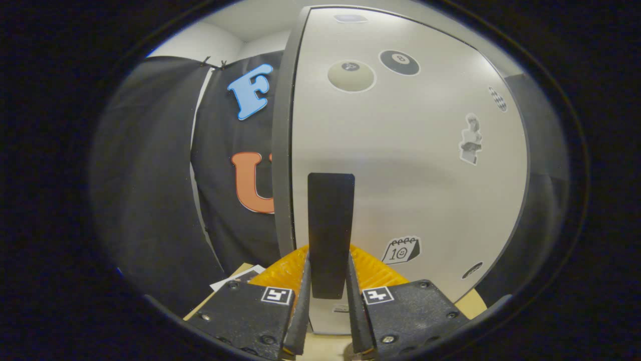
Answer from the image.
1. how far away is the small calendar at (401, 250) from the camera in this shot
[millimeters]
149
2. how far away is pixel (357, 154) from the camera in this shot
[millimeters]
135
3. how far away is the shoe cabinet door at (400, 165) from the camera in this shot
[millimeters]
132
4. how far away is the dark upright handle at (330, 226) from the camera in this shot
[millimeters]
115
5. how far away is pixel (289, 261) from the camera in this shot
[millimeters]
109
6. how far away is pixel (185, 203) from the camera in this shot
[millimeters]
610
